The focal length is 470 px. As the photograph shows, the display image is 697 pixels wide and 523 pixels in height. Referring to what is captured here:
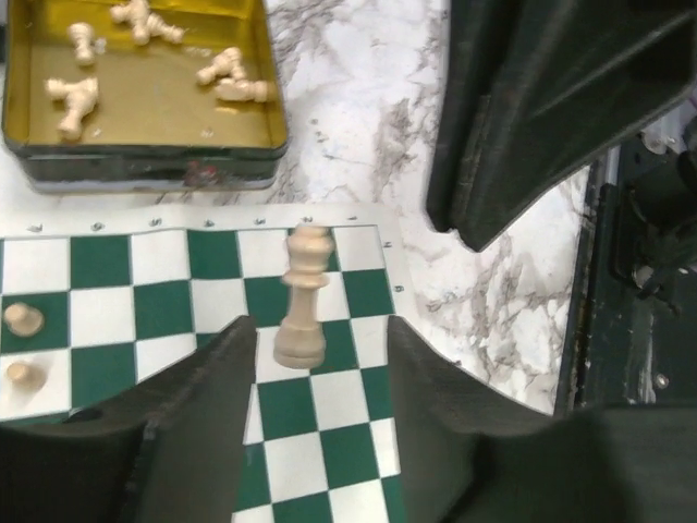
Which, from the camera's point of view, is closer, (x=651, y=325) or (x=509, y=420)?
(x=509, y=420)

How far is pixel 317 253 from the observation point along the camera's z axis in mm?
144

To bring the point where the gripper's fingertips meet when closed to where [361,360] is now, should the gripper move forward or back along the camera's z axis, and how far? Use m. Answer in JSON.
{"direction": "forward", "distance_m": 0.191}

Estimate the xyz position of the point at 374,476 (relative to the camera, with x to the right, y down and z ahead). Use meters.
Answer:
(0.017, 0.144, 0.314)

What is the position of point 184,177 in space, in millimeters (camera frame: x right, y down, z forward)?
(-114, -59, 327)

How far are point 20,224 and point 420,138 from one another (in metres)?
0.323

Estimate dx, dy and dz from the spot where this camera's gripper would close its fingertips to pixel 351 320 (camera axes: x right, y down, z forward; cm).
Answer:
(1.1, 2.3, 20.0)

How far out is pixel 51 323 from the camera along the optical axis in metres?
0.284

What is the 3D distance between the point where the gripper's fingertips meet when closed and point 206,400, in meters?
0.062

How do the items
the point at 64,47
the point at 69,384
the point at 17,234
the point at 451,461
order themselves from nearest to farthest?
the point at 451,461 < the point at 69,384 < the point at 17,234 < the point at 64,47

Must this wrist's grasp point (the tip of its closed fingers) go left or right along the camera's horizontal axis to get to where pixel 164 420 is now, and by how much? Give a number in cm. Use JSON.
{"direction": "left", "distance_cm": 1.9}

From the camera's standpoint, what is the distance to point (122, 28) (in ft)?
1.219

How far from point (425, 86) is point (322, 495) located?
37.1 cm

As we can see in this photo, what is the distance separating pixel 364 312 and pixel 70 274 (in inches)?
7.89

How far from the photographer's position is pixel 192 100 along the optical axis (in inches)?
14.53

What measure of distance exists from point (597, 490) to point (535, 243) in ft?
1.415

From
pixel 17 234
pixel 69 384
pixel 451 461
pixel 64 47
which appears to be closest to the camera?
pixel 451 461

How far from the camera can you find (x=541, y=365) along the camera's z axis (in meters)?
0.391

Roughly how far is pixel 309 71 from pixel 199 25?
9.9 cm

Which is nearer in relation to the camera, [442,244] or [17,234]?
[17,234]

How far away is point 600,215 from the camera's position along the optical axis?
1.561 feet

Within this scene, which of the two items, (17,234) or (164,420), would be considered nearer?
(164,420)

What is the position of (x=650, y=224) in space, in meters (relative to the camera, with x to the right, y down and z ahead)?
(0.303, -0.037, 0.473)

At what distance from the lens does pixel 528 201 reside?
0.438 feet

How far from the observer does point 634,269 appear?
45.4cm

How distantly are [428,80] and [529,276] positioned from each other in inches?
8.43

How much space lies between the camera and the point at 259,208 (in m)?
0.357
